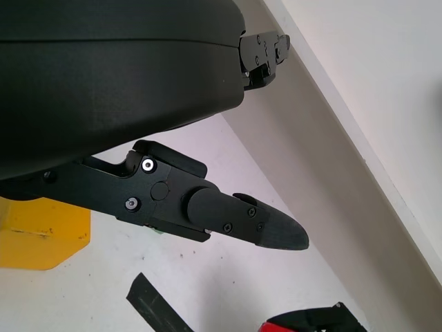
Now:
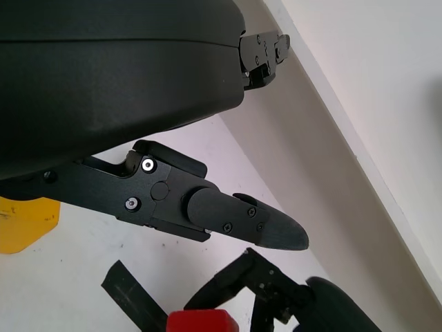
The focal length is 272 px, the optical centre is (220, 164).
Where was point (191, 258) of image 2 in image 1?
[208, 267]
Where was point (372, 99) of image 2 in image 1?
[379, 104]
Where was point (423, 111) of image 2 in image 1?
[430, 114]
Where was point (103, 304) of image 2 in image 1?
[129, 317]
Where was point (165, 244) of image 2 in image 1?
[183, 254]
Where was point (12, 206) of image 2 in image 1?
[49, 227]
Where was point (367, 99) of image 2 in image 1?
[374, 105]
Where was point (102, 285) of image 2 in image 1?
[127, 298]
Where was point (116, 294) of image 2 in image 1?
[140, 307]
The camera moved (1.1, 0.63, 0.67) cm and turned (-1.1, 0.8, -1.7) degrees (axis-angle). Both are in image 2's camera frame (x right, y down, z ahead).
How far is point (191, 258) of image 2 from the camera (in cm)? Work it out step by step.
Match in image 1: (208, 267)
Lens distortion: small
Corrected for the turn = (208, 267) rotated by (1.1, -0.8, 1.7) degrees = (201, 261)
Shift in x = 201 - 191 = 10 px
Pixels from centre = 201 - 220 = -19 px
Depth = (focal length · move right - pixels from centre · move ahead) / shift = (272 · 1.1 - (-19) · 0.67) / 10 = (299.2 - (-12.73)) / 10 = 311.93 / 10 = 31.2 cm
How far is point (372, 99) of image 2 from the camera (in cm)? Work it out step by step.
Match in image 1: (379, 104)
Lens distortion: small
Corrected for the turn = (379, 104) rotated by (1.1, -0.8, 1.7) degrees = (376, 104)
Shift in y = 104 - 99 = 5 px, too small to triangulate
Depth ≈ 44.3 cm
